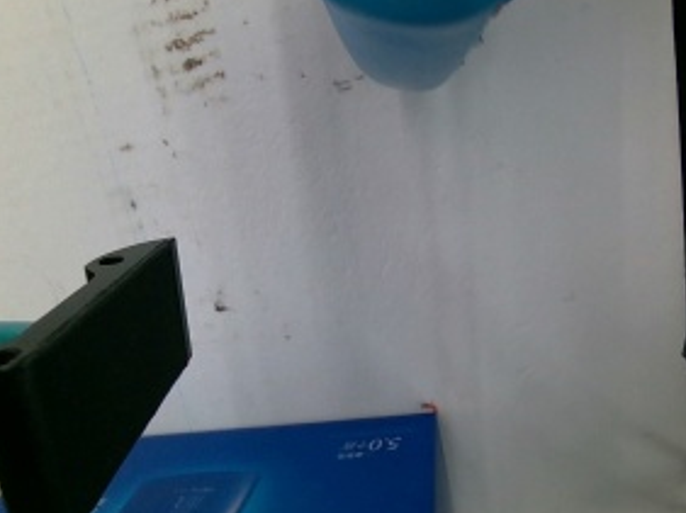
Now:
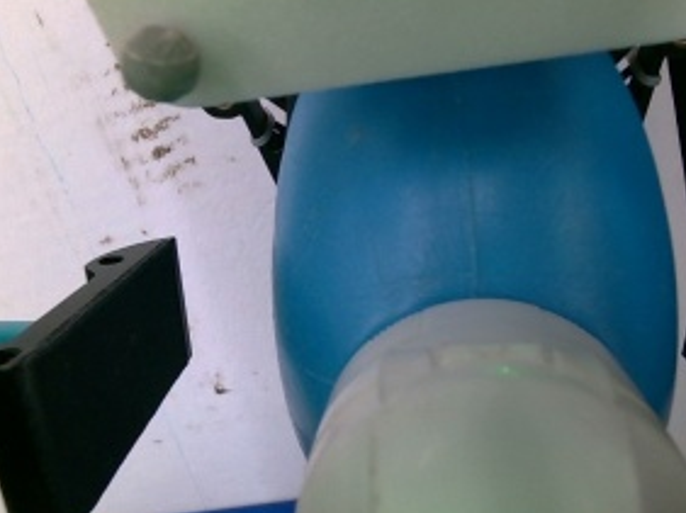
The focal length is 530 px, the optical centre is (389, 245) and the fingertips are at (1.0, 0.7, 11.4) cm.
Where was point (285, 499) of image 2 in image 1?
[270, 425]
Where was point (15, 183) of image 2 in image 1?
[43, 82]
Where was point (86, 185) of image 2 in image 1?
[114, 91]
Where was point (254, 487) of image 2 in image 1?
[242, 410]
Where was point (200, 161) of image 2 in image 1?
[229, 76]
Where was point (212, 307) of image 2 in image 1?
[222, 223]
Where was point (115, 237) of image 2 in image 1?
[135, 145]
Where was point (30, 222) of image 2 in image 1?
[52, 121]
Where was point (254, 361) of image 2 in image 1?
[257, 279]
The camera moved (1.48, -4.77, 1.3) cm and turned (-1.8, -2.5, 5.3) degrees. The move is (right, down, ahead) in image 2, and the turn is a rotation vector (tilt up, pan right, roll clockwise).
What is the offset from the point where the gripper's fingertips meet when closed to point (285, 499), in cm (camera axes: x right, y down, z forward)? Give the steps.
Match in image 1: (270, 425)
Lens distortion: small
Without the rotation = (270, 425) rotated by (1.8, 2.5, -5.3) degrees = (311, 414)
Disparity in y = 414 - 499 = -85 px
Pixels from centre = 414 - 245 = 169 px
Depth = (focal length * move down - pixels from centre * move ahead) / disparity = (530 * (-4.77) - 169 * 1.3) / (-85) = (-2528.1 - 219.7) / (-85) = -2747.8 / (-85) = 32.3 cm
Right of the camera = (x - centre x) * depth / focal length = (285 - 389) * 32.3 / 530 = -6.3 cm
Down from the camera = (y - centre y) * depth / focal length = (499 - 245) * 32.3 / 530 = 15.5 cm
Offset = (right, down, depth) - fingertips = (-6.3, 15.5, 32.3) - (1.0, 0.7, 11.4) = (-7.3, 14.8, 20.9) cm
Would closing now pinch that exact spot? no
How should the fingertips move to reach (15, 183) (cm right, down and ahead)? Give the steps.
Match in image 1: (43, 82)
Lens distortion: small
Without the rotation = (43, 82) rotated by (1.8, 2.5, -5.3) degrees = (58, 100)
Disparity in y = 100 - 183 = -83 px
Pixels from centre = 100 - 245 = -145 px
Depth = (focal length * move down - pixels from centre * move ahead) / disparity = (530 * (-4.77) - (-145) * 1.3) / (-83) = (-2528.1 - (-188.5)) / (-83) = -2339.6 / (-83) = 28.2 cm
Right of the camera ~ -20.1 cm
Down from the camera ~ -3.4 cm
Offset = (right, down, depth) - fingertips = (-20.1, -3.4, 28.2) - (1.0, 0.7, 11.4) = (-21.1, -4.1, 16.8) cm
Would closing now pinch that exact spot? no
